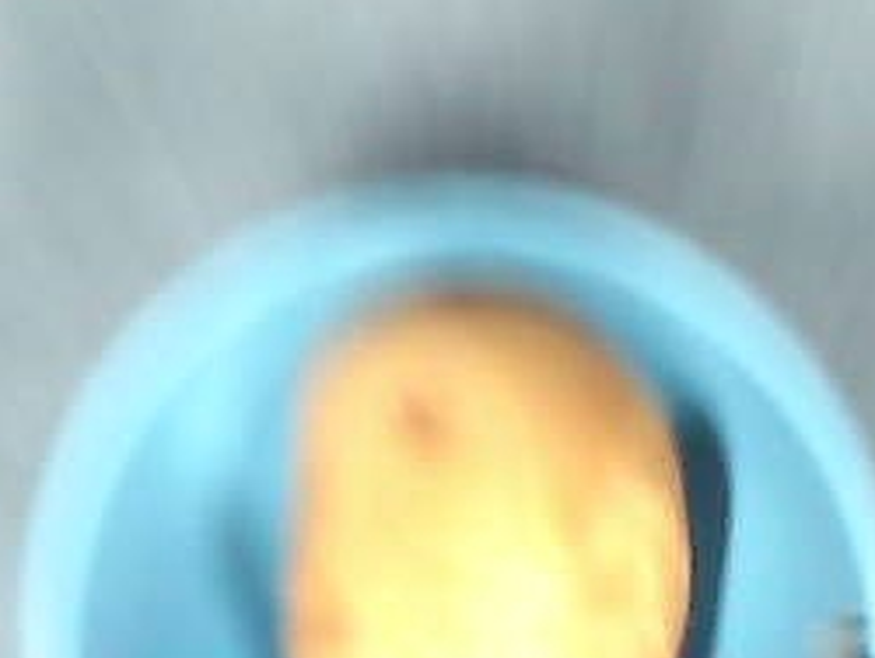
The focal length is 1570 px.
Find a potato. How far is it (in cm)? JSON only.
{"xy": [488, 596], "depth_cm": 22.0}
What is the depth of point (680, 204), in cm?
27.4
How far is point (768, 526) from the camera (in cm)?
25.1
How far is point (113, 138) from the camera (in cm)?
28.0
